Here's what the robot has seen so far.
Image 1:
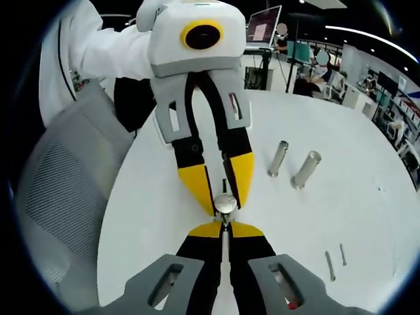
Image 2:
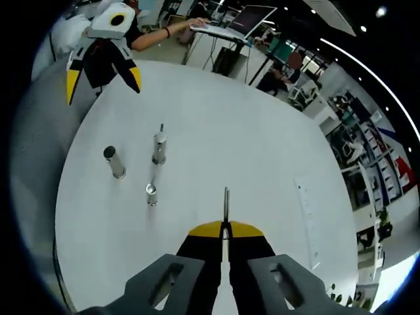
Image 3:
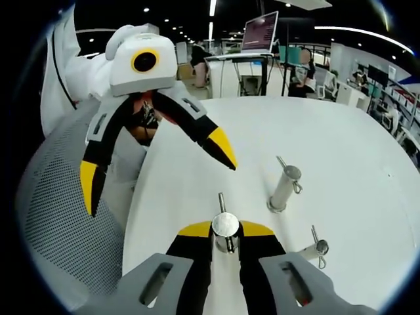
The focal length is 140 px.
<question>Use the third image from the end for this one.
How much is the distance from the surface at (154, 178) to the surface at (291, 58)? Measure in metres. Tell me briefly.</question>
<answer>approx 1.960 m</answer>
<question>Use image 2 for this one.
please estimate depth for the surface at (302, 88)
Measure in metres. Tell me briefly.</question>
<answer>About 2.276 m.</answer>
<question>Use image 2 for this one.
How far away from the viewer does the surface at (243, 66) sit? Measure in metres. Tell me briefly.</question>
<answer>Approximately 1.721 m.</answer>
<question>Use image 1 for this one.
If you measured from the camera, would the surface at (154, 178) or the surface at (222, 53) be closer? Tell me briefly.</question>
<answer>The surface at (222, 53), I think.</answer>
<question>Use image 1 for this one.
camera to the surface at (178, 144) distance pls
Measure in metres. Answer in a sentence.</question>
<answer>It's 0.102 m away.</answer>
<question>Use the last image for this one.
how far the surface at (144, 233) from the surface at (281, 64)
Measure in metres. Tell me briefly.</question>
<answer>About 2.071 m.</answer>
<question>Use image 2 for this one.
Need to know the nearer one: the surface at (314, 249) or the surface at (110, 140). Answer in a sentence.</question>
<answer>The surface at (110, 140) is the nearer one.</answer>
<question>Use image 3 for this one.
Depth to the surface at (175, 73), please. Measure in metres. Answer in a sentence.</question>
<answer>I'd estimate 0.126 m.</answer>
